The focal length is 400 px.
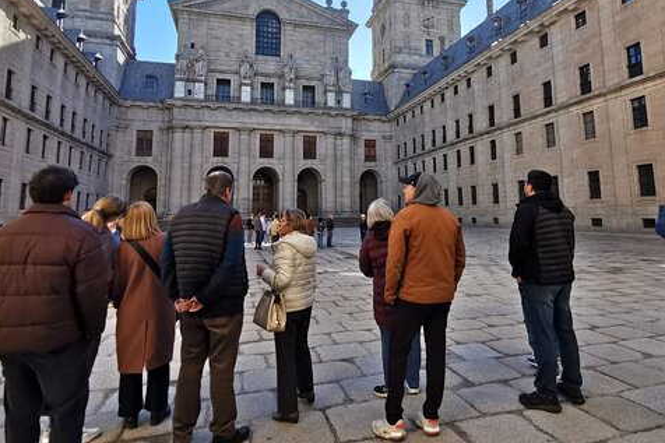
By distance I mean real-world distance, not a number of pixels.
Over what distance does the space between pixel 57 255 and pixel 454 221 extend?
105 inches

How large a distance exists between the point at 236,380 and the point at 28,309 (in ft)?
8.24

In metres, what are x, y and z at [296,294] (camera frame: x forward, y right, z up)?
(3.61, -0.29, -0.62)

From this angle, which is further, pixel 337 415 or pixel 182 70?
pixel 182 70

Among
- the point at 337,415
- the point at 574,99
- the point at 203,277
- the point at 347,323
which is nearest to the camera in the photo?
the point at 203,277

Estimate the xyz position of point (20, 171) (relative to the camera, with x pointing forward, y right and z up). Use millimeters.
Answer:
(23400, -16550, 2816)

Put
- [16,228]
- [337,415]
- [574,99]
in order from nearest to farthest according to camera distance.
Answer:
[16,228]
[337,415]
[574,99]

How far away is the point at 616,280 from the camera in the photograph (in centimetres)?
874

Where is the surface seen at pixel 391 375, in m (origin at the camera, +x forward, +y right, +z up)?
(3.13, 0.47, -1.17)

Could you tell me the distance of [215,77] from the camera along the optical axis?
39.2 meters

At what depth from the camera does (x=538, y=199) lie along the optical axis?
11.5ft

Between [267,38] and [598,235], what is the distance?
35.3 m

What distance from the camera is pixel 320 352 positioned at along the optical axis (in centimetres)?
525

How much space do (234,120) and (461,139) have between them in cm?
2095

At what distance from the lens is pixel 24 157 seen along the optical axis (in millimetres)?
23747

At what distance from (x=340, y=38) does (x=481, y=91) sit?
18814 millimetres

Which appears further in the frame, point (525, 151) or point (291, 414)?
point (525, 151)

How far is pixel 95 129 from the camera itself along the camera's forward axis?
111ft

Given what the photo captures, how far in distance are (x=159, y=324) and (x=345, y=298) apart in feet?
17.1

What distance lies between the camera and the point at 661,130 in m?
17.0

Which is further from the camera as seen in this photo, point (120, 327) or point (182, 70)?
point (182, 70)

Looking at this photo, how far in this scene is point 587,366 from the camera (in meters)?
4.28

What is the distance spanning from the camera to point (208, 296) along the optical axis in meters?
2.98
